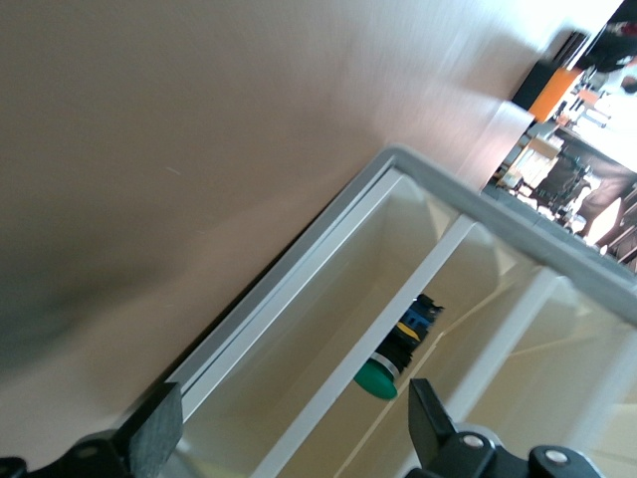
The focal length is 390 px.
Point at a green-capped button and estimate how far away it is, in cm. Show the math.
Position in the image: (379, 378)
Edges: (368, 391), (388, 371)
Apparent size = √((388 − 368)² + (391 − 371)²) = 28 px
Real size ≈ 2.1 cm
Depth = focal length × real size / apparent size = 390 × 2.1 / 28 = 29.2 cm
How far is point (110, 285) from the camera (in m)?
0.16
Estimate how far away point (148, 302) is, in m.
0.19
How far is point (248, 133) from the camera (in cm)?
16.5
